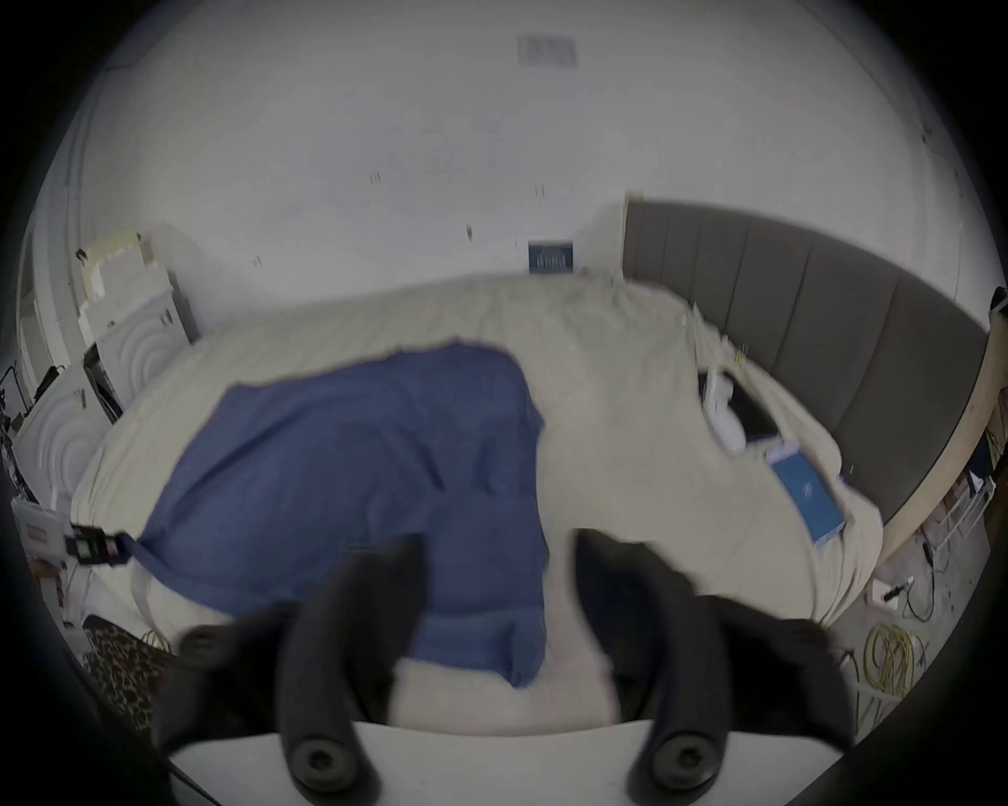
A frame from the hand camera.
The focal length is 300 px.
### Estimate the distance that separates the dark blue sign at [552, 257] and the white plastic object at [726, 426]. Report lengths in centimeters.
Roughly 97 centimeters

